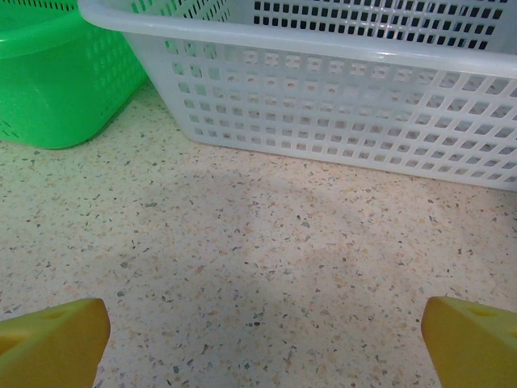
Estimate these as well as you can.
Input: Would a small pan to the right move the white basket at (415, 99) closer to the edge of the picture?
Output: No.
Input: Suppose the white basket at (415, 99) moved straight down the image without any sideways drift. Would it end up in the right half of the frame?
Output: Yes.
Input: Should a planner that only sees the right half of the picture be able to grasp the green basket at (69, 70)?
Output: No.
